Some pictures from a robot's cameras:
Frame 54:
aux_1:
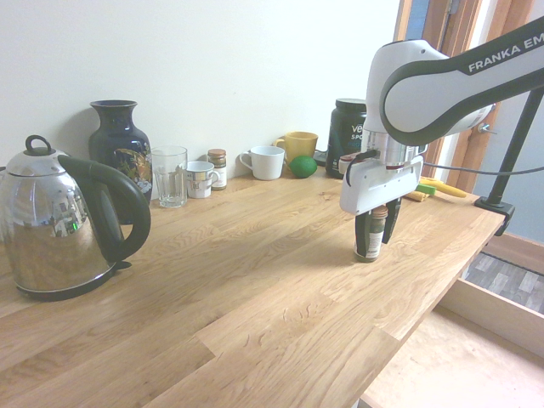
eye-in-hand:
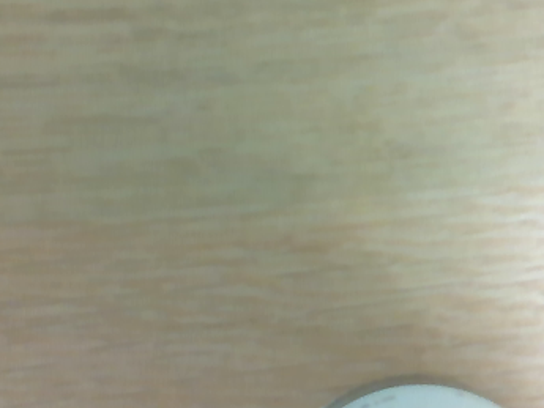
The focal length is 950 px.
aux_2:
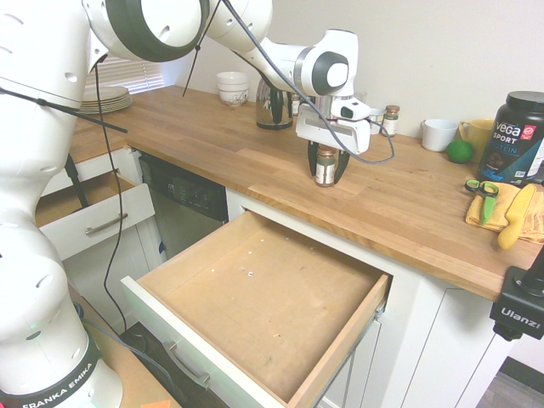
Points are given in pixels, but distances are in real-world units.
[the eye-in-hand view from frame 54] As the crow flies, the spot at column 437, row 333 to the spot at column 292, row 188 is 4.4 centimeters.
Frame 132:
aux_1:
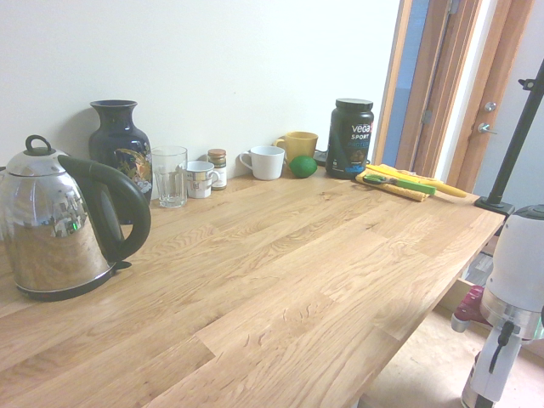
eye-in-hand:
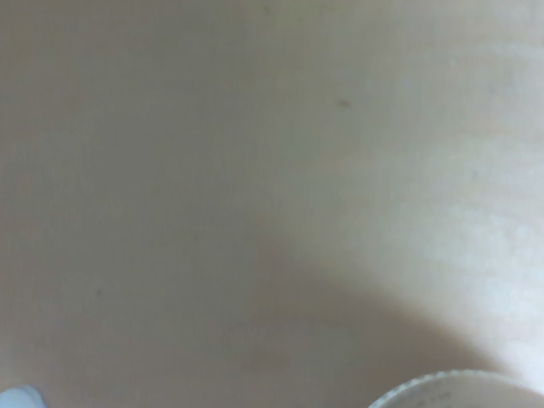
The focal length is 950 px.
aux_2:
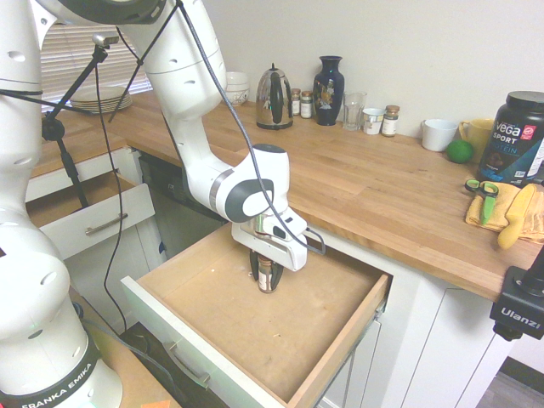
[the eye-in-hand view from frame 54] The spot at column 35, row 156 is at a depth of 19.4 centimeters.
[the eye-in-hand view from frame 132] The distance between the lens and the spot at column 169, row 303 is 17.7 centimeters.
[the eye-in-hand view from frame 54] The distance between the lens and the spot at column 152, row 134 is 19.4 centimeters.
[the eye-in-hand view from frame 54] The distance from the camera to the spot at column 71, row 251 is 19.8 centimeters.
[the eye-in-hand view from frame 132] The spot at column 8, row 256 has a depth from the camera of 17.6 centimeters.
